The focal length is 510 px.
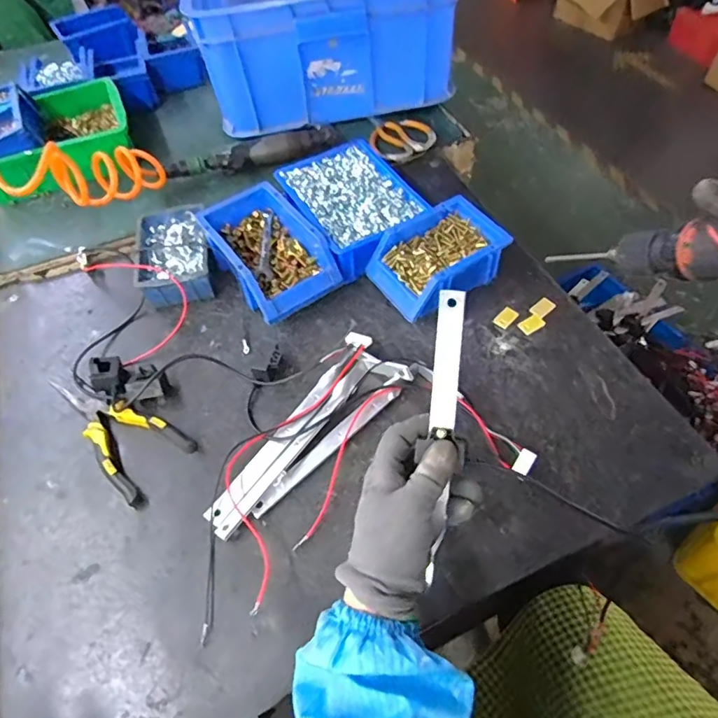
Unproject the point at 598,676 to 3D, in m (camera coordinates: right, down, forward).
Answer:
(0.263, 0.349, 0.555)

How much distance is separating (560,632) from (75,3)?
5.461ft

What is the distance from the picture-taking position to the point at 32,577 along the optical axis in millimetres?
487

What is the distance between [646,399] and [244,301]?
500 mm

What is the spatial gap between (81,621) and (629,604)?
108.2 cm

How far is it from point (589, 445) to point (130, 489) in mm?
480

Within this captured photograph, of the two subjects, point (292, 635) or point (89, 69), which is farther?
point (89, 69)

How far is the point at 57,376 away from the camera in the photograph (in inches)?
23.67

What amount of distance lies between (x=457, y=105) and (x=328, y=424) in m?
2.089

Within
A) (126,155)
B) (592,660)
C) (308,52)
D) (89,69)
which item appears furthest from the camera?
(89,69)

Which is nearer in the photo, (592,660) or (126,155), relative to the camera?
(592,660)

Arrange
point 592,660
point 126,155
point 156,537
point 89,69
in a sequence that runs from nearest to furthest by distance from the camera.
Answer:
point 156,537 → point 592,660 → point 126,155 → point 89,69

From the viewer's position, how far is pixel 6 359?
2.082 feet

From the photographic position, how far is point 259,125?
2.816ft

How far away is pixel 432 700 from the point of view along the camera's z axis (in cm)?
32.9

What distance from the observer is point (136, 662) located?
44.1 centimetres

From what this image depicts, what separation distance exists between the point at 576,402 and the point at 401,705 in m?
0.365

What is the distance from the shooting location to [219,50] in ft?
2.503

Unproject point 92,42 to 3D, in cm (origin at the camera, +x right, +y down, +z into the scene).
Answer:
(-52.5, -62.3, 99.4)

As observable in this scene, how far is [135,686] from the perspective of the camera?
43.1 cm

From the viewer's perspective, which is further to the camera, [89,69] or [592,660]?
[89,69]

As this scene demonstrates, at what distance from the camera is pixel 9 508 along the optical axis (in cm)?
53.1

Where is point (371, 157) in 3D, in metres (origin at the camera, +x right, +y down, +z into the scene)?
(0.019, -0.292, 0.733)
